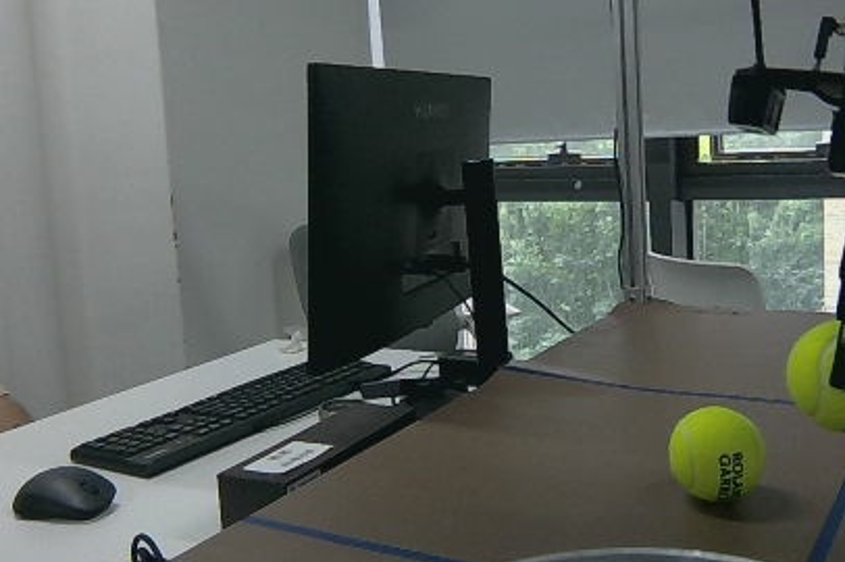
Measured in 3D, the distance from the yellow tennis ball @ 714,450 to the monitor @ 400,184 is 0.561m.
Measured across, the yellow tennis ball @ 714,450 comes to 0.068m.
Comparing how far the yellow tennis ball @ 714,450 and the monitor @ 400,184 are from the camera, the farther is the monitor.
